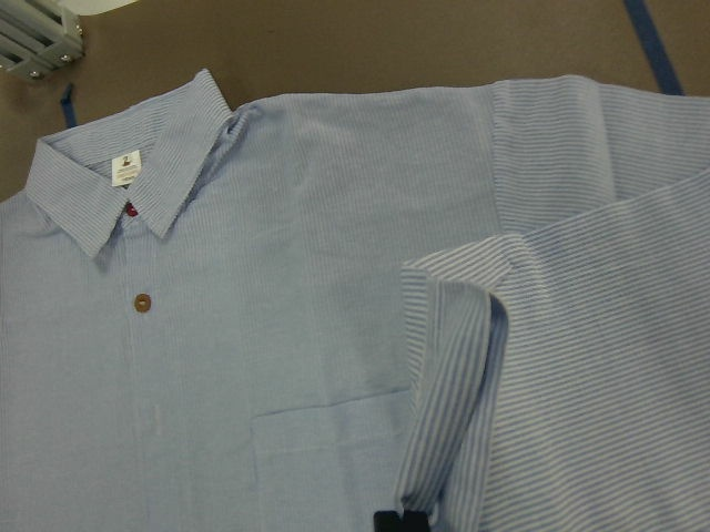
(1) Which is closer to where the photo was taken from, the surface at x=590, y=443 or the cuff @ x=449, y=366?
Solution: The cuff @ x=449, y=366 is nearer the lens.
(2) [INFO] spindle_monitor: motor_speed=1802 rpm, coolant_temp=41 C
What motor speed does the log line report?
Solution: 1802 rpm
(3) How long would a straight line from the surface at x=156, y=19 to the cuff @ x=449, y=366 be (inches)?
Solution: Straight line: 14.5 inches.
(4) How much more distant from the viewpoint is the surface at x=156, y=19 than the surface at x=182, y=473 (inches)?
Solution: The surface at x=156, y=19 is 2.9 inches farther back.
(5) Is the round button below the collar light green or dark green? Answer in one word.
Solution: Brown
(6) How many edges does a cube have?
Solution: 12 edges
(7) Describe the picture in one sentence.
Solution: A light blue and white striped shirt with a collar lies spread on a brown surface, with part of its fabric folded up near a black gripper tip.
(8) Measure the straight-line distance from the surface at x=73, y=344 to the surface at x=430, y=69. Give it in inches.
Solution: Best guess: 12.3 inches.
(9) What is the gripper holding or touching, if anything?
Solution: It is at a raised fold of striped fabric and seems to be gripping it.
